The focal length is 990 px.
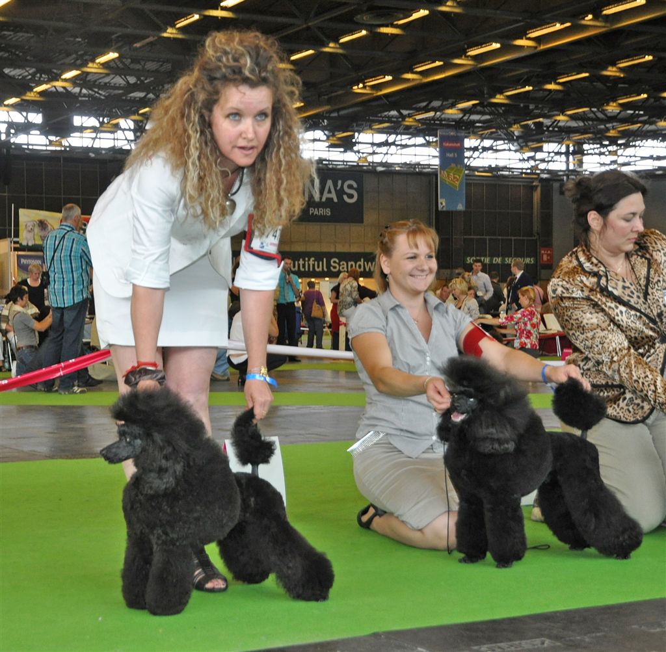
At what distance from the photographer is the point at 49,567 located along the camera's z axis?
2986 millimetres

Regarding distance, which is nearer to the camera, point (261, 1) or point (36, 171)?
point (261, 1)

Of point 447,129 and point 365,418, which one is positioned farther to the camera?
point 447,129

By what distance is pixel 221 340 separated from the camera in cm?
276

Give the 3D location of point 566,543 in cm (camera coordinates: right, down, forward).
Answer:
(76, 71, 321)

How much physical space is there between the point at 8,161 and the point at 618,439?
27.6 m

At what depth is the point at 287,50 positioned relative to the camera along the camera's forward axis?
19688mm

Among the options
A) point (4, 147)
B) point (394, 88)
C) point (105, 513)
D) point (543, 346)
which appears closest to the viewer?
point (105, 513)

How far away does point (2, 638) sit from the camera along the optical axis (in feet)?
7.39

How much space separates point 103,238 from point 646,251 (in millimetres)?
2071

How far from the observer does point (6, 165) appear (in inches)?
1130

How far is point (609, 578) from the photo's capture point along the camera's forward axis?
284cm

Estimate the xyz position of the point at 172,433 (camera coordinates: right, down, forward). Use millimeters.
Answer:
(-355, 239, 2186)

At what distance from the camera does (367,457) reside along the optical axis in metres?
3.47

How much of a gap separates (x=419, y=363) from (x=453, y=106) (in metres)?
24.4

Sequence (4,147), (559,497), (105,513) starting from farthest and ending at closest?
1. (4,147)
2. (105,513)
3. (559,497)

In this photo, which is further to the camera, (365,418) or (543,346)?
(543,346)

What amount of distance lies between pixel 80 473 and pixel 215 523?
9.15 feet

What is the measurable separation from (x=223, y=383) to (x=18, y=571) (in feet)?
26.7

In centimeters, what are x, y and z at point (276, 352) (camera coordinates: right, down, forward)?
(-35, 17, 615)

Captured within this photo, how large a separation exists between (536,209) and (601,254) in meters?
34.9

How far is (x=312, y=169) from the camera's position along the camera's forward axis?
260 centimetres

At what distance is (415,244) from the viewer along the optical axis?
3.38 metres
